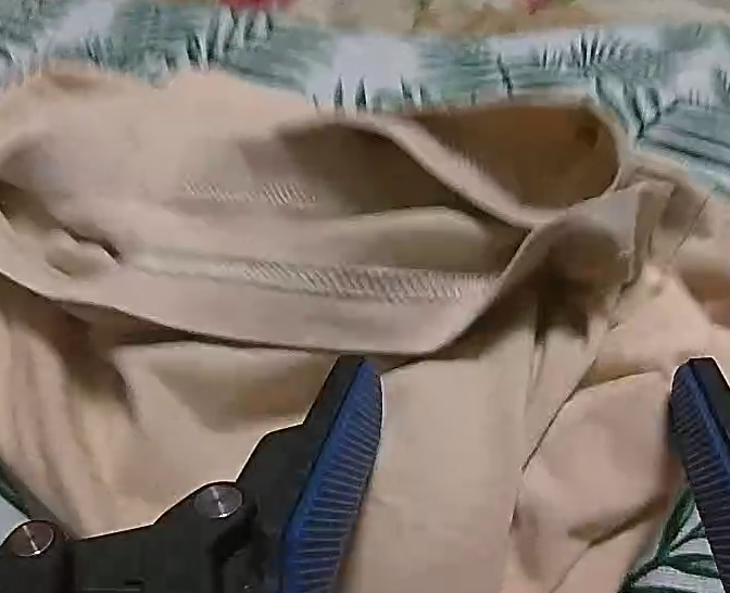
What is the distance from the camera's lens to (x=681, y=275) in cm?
14.4

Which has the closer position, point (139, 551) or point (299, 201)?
point (139, 551)

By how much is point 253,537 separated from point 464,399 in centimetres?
5.7

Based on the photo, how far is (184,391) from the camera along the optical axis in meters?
0.144

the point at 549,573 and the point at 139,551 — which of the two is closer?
the point at 139,551

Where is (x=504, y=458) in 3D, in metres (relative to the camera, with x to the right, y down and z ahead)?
(0.024, 0.029, 0.117)

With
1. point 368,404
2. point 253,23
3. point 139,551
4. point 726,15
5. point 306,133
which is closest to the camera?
point 139,551

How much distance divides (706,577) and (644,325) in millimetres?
67

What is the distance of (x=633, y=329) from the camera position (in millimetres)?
134

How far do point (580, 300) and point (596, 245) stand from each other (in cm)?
1.3

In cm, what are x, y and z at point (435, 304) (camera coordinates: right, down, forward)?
(1.4, 0.2, 13.8)

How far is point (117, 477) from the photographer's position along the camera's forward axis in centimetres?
14.1

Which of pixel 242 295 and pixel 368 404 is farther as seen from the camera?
pixel 242 295

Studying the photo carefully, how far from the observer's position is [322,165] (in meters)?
0.163

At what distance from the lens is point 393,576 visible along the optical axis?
10.9cm

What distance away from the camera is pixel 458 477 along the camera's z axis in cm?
11.6

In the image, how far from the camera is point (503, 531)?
0.363 feet

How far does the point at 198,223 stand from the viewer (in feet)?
0.541

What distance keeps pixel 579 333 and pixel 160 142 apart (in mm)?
118

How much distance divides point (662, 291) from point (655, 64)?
523 millimetres

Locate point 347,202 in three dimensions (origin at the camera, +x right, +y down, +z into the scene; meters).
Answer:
(-0.004, -0.022, 0.162)

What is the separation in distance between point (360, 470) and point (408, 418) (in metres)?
0.020

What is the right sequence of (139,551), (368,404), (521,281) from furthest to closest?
(521,281)
(368,404)
(139,551)
